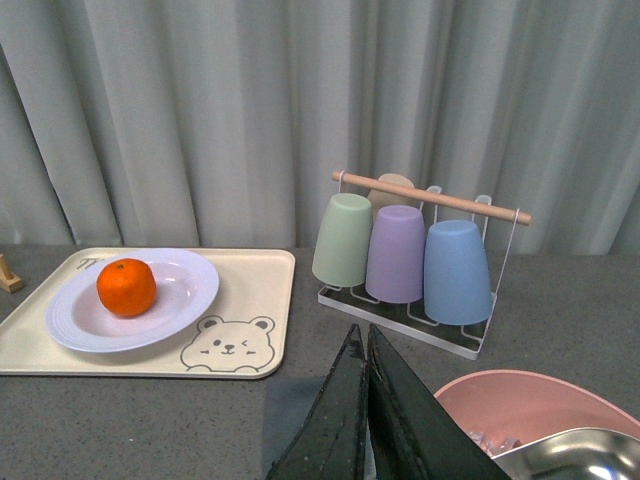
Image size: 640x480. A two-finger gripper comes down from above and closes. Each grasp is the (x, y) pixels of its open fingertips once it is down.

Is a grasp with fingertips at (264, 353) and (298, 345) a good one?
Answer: Yes

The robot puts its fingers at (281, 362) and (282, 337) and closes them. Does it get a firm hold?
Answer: No

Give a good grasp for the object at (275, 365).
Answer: [[210, 369], [219, 391]]

